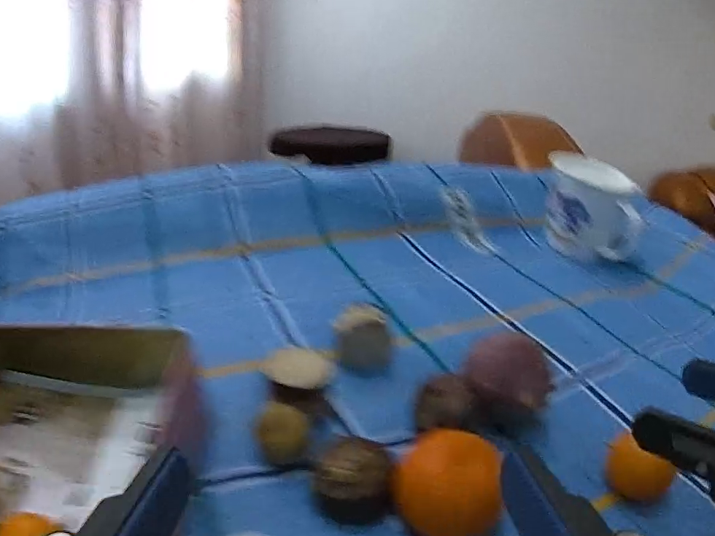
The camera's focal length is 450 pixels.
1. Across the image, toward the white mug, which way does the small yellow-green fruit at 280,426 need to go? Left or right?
right
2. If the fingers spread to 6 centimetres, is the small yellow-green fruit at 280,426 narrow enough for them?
yep
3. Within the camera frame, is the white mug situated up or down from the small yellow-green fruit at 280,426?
up
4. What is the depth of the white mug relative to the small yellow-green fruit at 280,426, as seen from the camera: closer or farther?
farther
